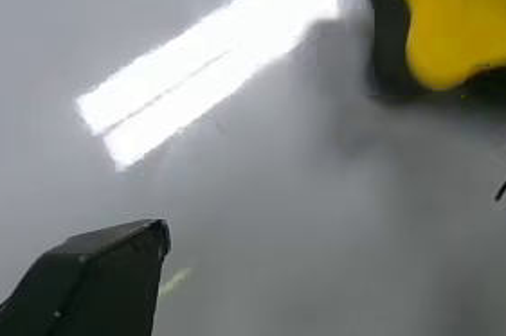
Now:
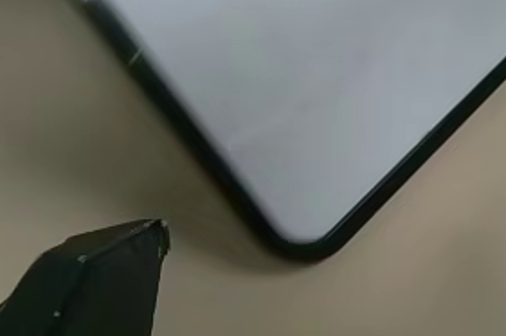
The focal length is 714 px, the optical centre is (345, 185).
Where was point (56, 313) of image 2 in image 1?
on the gripper
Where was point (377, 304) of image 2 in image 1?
out of view
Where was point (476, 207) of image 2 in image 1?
out of view
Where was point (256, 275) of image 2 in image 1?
out of view
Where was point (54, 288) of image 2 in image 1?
on the gripper
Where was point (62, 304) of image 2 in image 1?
on the gripper
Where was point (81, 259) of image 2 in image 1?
on the gripper
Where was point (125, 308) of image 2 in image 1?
on the gripper
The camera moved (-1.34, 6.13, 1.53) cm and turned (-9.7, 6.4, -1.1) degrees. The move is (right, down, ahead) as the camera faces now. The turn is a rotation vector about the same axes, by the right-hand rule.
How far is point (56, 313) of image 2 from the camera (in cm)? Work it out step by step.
Match in image 1: it moves with the camera, so can't triangulate
Depth by eye ≈ 6.8 cm
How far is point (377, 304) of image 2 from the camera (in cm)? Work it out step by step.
Match in image 1: out of view, so can't triangulate
Depth by eye ≈ 15.1 cm
